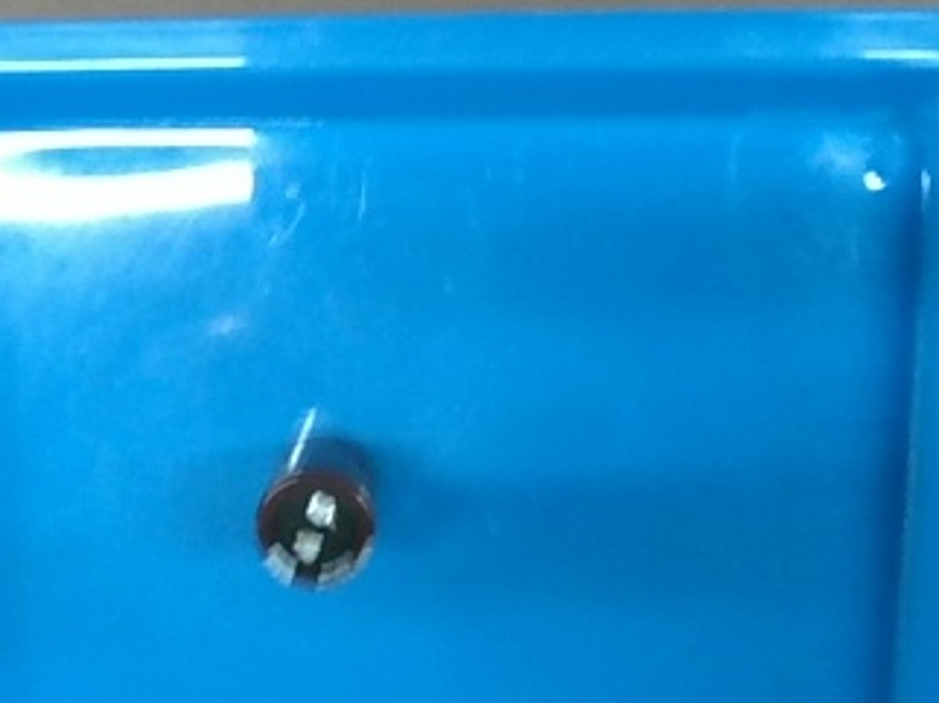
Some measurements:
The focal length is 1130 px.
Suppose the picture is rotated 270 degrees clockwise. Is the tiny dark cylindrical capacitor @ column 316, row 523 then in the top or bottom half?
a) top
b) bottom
b
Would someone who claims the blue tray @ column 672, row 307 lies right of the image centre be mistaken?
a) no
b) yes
a
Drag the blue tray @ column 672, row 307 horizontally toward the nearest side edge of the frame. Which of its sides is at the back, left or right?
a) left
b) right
a
